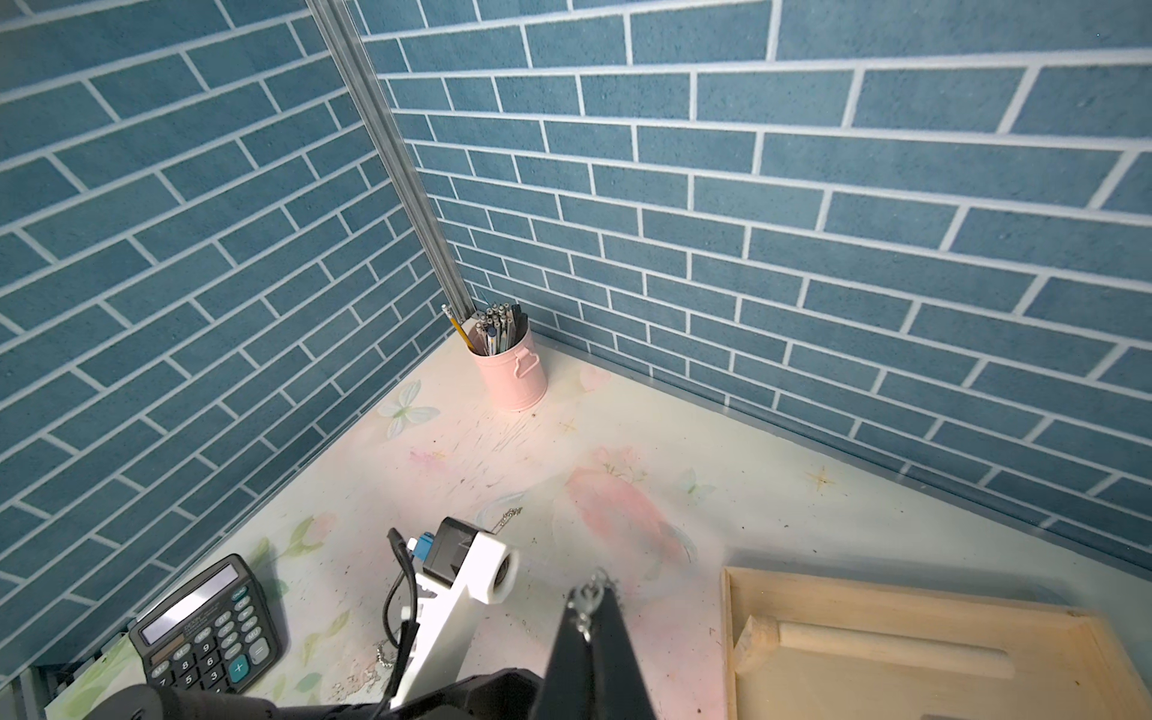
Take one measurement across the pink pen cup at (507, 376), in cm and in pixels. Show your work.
Actual size ≈ 8.6 cm
Opposite edges: (487, 386), (540, 362)
Size in pixels = √((540 - 487)² + (386 - 362)²) = 58 px
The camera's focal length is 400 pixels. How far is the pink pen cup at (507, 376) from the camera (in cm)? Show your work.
Depth = focal length × actual size / size in pixels = 400 × 8.6 / 58 = 59.3 cm
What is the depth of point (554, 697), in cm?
6.4
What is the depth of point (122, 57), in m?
0.413
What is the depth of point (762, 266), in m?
0.425
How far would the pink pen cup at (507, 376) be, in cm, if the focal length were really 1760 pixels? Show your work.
Depth = focal length × actual size / size in pixels = 1760 × 8.6 / 58 = 261.0 cm
